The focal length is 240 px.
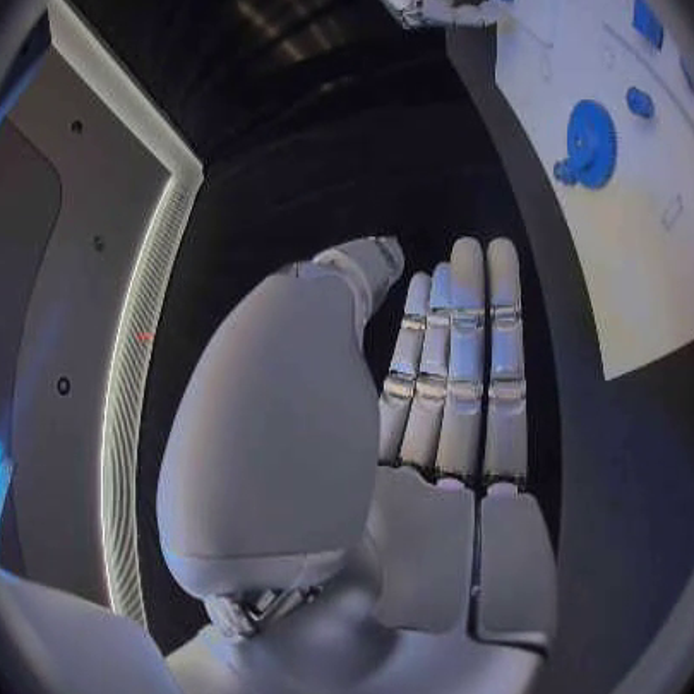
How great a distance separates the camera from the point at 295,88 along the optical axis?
3.062 ft

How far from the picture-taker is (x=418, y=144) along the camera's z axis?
0.718m

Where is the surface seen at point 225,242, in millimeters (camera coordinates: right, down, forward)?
(-631, -425, 1052)

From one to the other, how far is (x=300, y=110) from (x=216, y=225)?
71.6 cm

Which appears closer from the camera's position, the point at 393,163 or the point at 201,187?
the point at 393,163

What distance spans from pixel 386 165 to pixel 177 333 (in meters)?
1.223

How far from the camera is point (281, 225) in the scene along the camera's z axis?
0.900 m

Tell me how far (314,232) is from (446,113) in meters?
0.676

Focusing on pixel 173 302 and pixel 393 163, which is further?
pixel 173 302

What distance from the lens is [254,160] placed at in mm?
1126

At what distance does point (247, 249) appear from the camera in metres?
0.959

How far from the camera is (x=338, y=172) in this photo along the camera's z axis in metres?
0.840

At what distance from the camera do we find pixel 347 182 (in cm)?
81.0

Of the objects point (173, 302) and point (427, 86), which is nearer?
point (427, 86)

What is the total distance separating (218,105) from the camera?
3.362ft

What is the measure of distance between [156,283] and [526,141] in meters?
1.760

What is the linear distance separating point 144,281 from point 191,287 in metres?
0.390

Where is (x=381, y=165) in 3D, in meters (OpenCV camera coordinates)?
(0.129, -0.550, 0.764)

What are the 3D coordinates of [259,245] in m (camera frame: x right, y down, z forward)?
(-0.383, -0.350, 0.930)

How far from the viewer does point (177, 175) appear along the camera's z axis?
4.246 ft

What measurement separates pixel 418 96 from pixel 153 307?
1.726 meters
